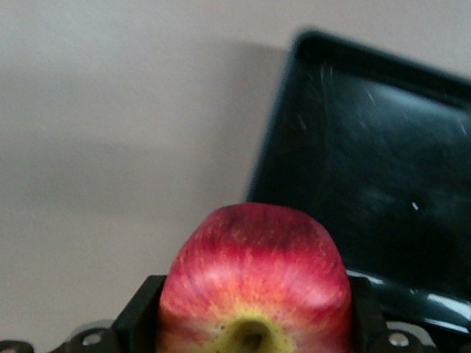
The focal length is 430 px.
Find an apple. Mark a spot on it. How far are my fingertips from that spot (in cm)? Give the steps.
Where the fingertips would meet: at (257, 309), depth ≈ 16.4 cm
Apple: at (254, 328), depth ≈ 13.2 cm
Ahead = object depth - fingertip depth = 13.2 - 16.4 = -3.2 cm
Right of the fingertips ≈ 0.1 cm
Down from the fingertips ≈ -0.6 cm
Straight-line distance = sqrt(ahead^2 + right^2 + down^2) = sqrt((-3.2)^2 + 0.1^2 + (-0.6)^2) = 3.3 cm
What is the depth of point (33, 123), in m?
0.40
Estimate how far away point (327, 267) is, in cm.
13.6
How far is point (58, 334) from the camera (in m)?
0.44
